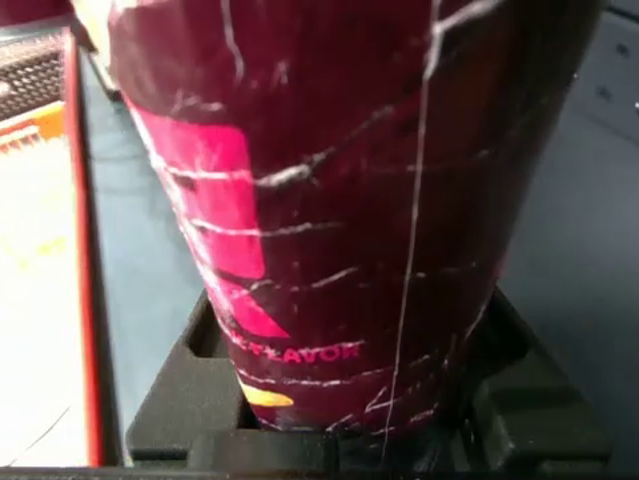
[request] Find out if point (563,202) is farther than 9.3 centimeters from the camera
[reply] yes
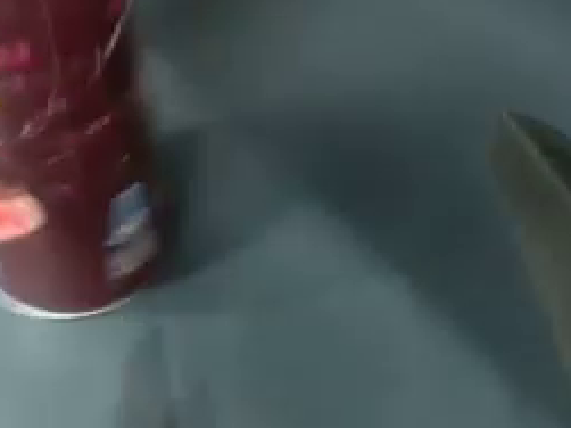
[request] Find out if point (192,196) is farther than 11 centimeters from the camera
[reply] yes
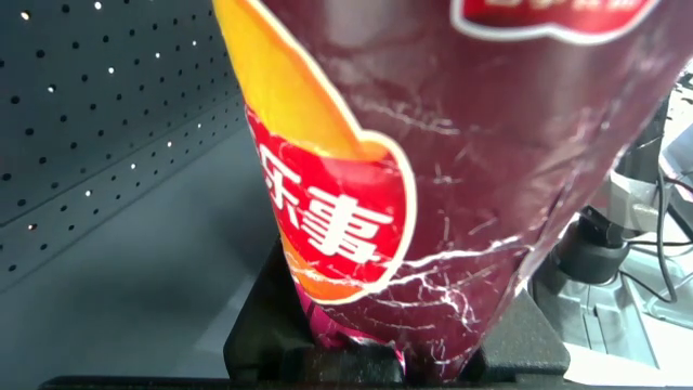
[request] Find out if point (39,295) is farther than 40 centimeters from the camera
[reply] no
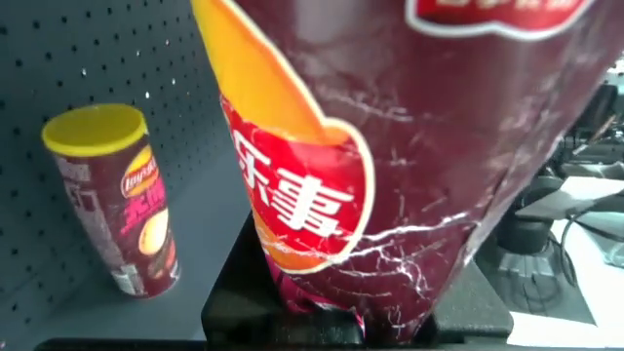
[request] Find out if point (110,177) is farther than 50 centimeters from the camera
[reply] no
